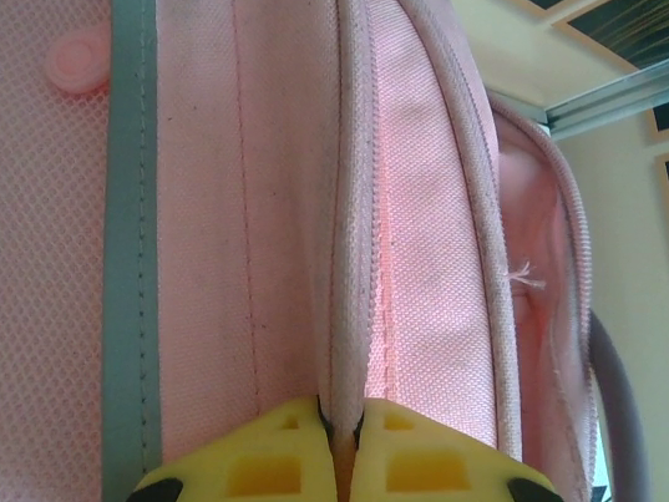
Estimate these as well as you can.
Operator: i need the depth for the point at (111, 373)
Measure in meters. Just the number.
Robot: 0.094
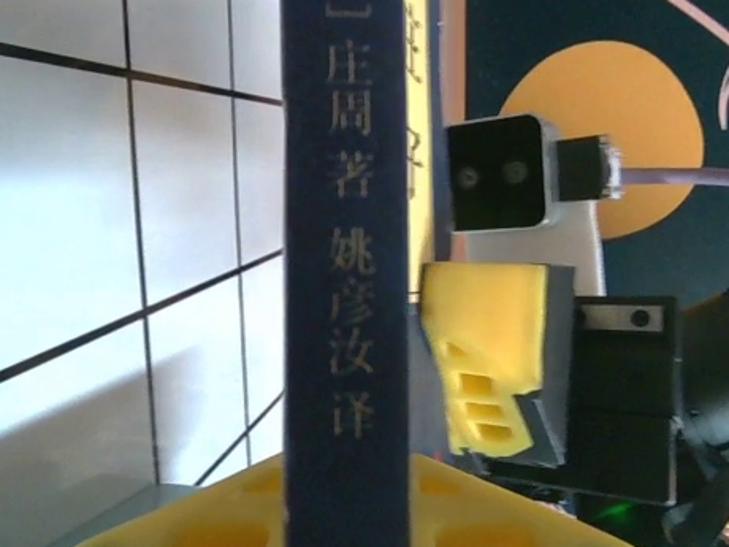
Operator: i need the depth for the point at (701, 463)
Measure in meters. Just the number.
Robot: 0.260
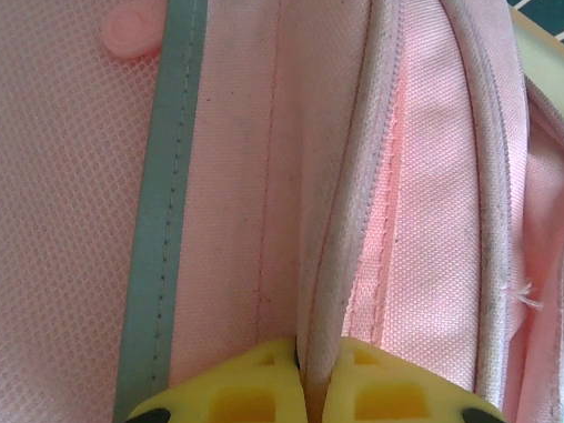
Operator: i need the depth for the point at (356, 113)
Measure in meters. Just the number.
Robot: 0.084
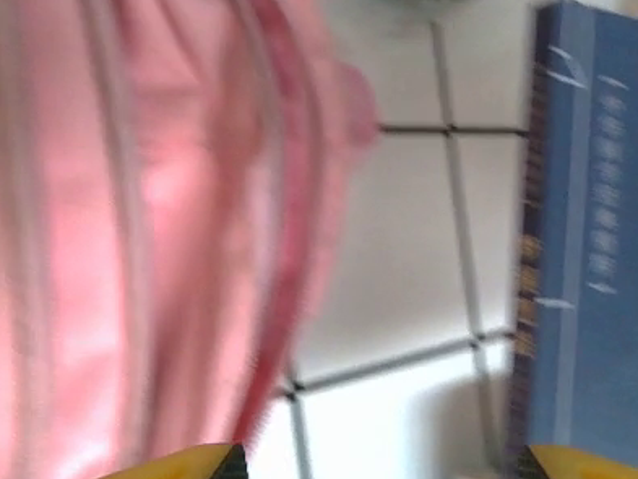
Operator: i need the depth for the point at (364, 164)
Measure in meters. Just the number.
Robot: 0.271
